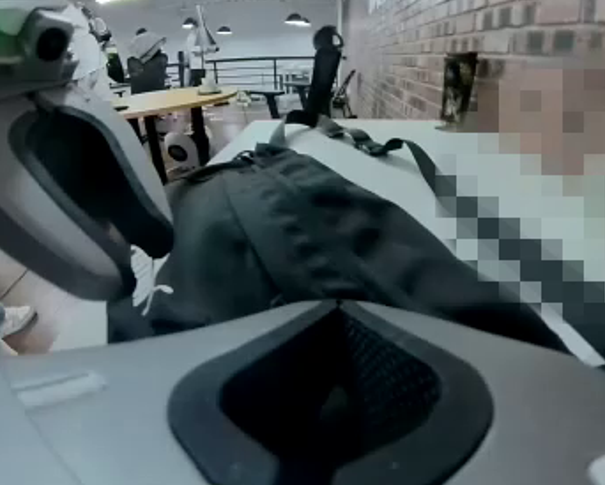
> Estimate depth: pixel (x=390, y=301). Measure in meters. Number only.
0.144
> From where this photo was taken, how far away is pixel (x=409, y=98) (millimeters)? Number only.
1062
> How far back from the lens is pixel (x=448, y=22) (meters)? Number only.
0.579
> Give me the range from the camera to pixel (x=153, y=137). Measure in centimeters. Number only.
151.6
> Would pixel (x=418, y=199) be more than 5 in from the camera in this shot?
yes
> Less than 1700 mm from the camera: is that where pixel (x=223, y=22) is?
no
